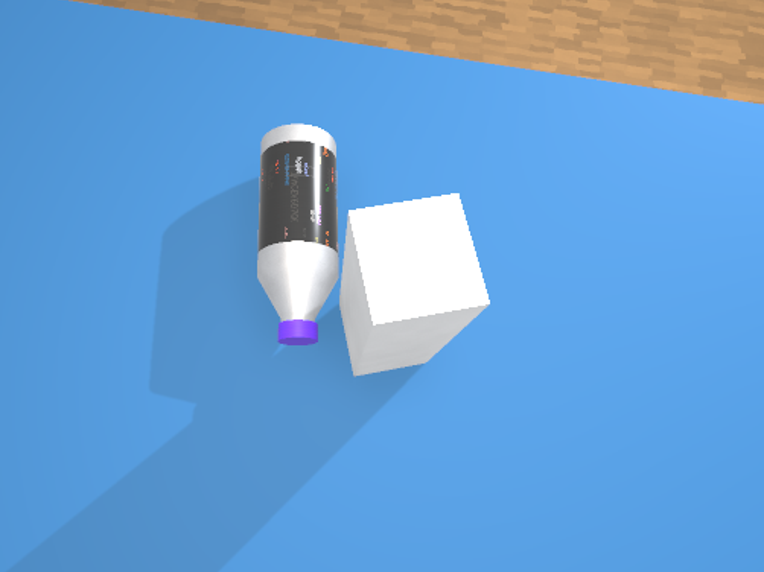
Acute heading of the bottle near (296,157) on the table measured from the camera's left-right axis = 87°
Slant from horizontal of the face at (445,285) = 0°
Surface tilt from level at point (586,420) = 0°
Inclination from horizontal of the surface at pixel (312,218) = 23°
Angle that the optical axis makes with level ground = 70°
